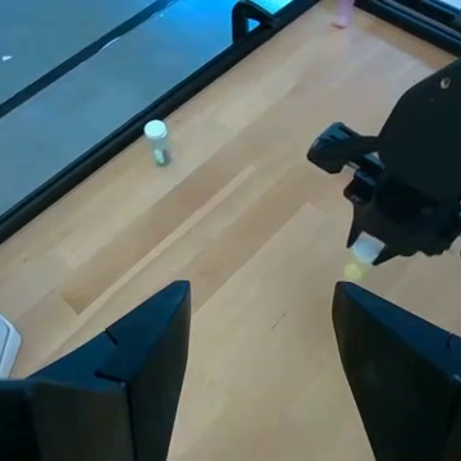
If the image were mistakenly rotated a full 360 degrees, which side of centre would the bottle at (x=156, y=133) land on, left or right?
left
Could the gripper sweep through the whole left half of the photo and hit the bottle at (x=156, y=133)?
yes
